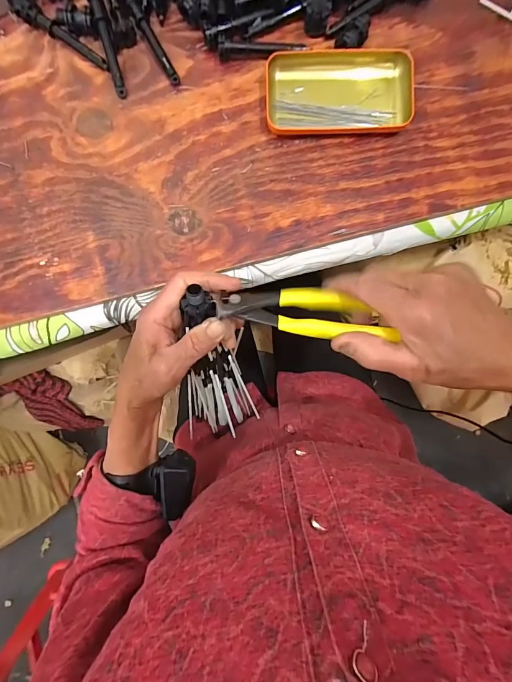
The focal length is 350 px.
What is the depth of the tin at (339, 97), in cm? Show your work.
Edge pixels: (266, 91), (414, 91)
Real span ≈ 14.8 cm
Apparent span = 414 − 266 = 148 px
Depth = focal length × real span ÷ apparent span = 350 × 14.8 ÷ 148 = 35.0 cm
